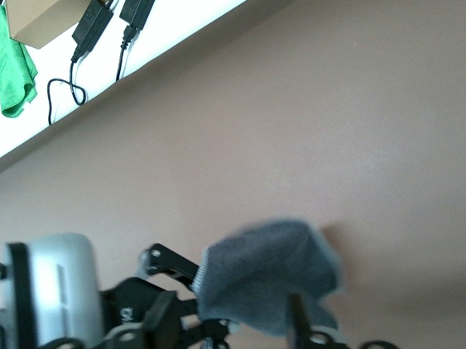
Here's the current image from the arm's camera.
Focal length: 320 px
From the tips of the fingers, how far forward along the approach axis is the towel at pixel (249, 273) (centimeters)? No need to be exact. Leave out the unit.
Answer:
4
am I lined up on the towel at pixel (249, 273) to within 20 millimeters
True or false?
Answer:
True
